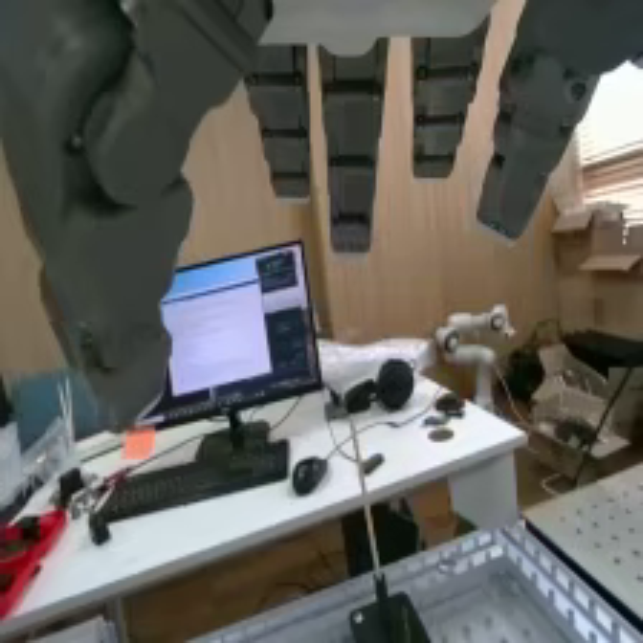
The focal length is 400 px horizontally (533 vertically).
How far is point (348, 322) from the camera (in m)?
2.609
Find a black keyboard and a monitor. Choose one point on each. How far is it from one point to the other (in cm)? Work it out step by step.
Black keyboard: at (196, 480), depth ≈ 91.7 cm
Monitor: at (242, 328), depth ≈ 108.0 cm
Difference in the image plane ≈ 27.6 cm
Depth difference = 108.0 - 91.7 = 16.3 cm
Distance = √(difference in the image plane² + depth difference²) = √(27.6² + 16.3²) = 32.1 cm
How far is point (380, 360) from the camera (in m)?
1.211
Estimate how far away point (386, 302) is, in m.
2.664
